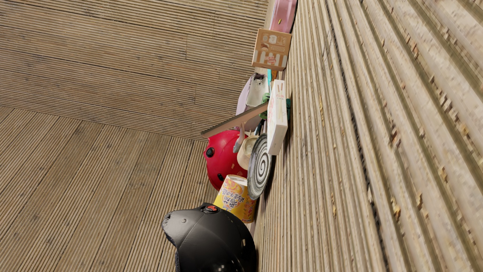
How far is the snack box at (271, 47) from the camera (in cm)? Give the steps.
Endpoints: (274, 30), (267, 68)
Actual size ≈ 10.9 cm
Size in the image = √((274 - 267)² + (68 - 30)²) = 39 px
Focal length ≈ 350 px
Depth = focal length · actual size / size in the image = 350 · 10.9 / 39 = 97.8 cm
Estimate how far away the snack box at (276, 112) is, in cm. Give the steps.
Endpoints: (277, 79), (276, 155)
Actual size ≈ 16.4 cm
Size in the image = √((277 - 276)² + (155 - 79)²) = 76 px
Depth = focal length · actual size / size in the image = 350 · 16.4 / 76 = 75.5 cm
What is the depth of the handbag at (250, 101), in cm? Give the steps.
Endpoints: (263, 73), (246, 131)
Actual size ≈ 21.4 cm
Size in the image = √((263 - 246)² + (131 - 73)²) = 60 px
Depth = focal length · actual size / size in the image = 350 · 21.4 / 60 = 124.8 cm
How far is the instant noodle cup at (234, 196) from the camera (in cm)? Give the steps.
Endpoints: (214, 201), (253, 220)
Actual size ≈ 13.3 cm
Size in the image = √((253 - 214)² + (220 - 201)²) = 43 px
Depth = focal length · actual size / size in the image = 350 · 13.3 / 43 = 108.3 cm
